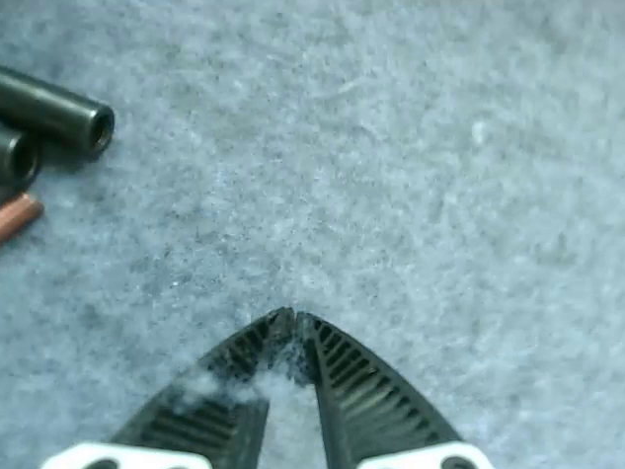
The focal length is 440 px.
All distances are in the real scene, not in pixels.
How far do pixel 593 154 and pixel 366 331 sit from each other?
0.392 feet

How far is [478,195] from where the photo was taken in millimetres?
166

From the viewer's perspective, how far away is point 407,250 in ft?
0.52

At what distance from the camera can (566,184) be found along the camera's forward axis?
17.3cm

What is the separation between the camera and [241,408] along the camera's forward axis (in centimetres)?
9.1

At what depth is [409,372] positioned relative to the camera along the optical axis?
149mm

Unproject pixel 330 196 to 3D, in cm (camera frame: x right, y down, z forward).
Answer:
(0.6, -1.3, 15.7)

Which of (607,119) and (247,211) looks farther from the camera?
(607,119)

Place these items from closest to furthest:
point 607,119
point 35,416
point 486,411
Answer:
point 35,416
point 486,411
point 607,119

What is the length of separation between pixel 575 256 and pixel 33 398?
0.19 meters

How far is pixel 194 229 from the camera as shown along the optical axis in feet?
0.48

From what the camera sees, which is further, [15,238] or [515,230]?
[515,230]

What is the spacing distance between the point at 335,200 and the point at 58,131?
89 mm

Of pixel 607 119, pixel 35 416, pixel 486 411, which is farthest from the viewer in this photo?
pixel 607 119

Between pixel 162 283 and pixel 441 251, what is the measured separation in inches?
3.78

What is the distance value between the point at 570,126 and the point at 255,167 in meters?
0.13

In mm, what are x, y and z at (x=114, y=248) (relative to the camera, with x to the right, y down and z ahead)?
(-62, 4, 142)

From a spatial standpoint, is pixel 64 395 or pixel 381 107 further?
pixel 381 107

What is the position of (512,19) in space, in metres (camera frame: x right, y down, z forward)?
(0.085, -0.091, 0.186)

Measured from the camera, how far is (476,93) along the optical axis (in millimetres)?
176

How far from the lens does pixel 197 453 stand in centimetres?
7.9

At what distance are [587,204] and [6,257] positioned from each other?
0.20 meters

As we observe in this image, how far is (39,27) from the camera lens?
0.15 metres
